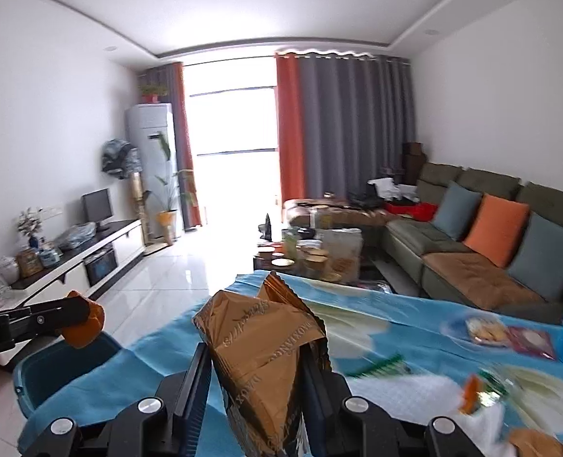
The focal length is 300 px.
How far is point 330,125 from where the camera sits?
3715 mm

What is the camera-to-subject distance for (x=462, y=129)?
2.545m

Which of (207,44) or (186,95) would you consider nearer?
(207,44)

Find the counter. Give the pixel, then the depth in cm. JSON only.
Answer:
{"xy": [418, 321], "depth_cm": 36.9}

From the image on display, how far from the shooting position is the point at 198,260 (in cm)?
285.2

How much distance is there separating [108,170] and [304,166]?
239.4cm

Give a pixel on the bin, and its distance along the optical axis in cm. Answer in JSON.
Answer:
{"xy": [65, 369], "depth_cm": 38.5}

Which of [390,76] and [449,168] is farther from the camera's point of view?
[390,76]

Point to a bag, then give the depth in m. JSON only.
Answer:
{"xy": [266, 369], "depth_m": 0.086}

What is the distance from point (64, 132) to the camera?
2.126 meters

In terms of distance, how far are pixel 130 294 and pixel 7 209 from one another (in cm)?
123.8

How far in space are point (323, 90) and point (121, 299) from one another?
338.8 centimetres

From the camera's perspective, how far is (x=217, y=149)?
4000 mm

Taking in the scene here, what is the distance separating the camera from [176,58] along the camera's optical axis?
3.278 m

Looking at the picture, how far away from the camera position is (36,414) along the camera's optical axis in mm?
177

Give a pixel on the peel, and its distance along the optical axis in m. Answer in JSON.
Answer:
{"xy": [87, 328], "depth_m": 0.163}

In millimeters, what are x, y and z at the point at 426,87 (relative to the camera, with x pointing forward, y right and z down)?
(3154, 1857, -1861)

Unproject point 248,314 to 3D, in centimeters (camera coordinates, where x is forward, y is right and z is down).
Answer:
(10.3, -1.2, 3.1)

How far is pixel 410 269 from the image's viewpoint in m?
1.871

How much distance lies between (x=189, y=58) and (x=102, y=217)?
237.2 centimetres

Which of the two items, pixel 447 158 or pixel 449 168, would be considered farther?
pixel 447 158
